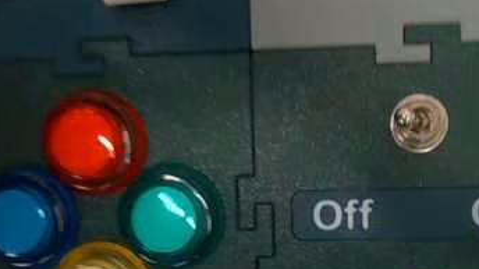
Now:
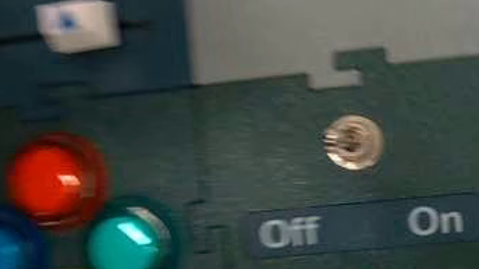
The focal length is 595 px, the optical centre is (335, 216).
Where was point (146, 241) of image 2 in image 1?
[188, 214]
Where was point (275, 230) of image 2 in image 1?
[327, 211]
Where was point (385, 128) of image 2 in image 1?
[453, 110]
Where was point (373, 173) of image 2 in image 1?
[437, 157]
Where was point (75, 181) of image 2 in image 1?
[115, 145]
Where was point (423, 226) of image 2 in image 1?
out of view
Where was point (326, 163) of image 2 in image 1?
[387, 144]
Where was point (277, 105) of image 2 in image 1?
[339, 77]
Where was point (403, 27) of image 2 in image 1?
out of view
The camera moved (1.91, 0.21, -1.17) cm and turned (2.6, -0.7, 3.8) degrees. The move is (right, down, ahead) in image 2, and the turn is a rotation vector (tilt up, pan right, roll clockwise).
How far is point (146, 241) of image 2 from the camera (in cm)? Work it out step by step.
In image 1: (188, 214)
Lens distortion: small
With the camera's turn undone = (188, 214) rotated by (-2.6, 0.7, -3.8) degrees = (197, 250)
Parallax in x = 197 − 146 = 51 px
Pixels from centre = 197 − 335 = -138 px
Depth = (focal length × move right − pixels from centre × move ahead) ÷ parallax = (595 × 1.91 − (-138) × (-1.17)) ÷ 51 = (1136.45 − 161.46) ÷ 51 = 974.99 ÷ 51 = 19.1 cm
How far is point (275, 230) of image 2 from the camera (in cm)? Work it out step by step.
In image 1: (327, 211)
Lens distortion: small
With the camera's turn undone = (327, 211) rotated by (-2.6, 0.7, -3.8) degrees = (335, 238)
Parallax in x = 335 − 275 = 60 px
Pixels from centre = 335 − 335 = 0 px
Depth = (focal length × move right − pixels from centre × move ahead) ÷ parallax = (595 × 1.91 − 0 × (-1.17)) ÷ 60 = (1136.45 − 0) ÷ 60 = 1136.45 ÷ 60 = 18.9 cm
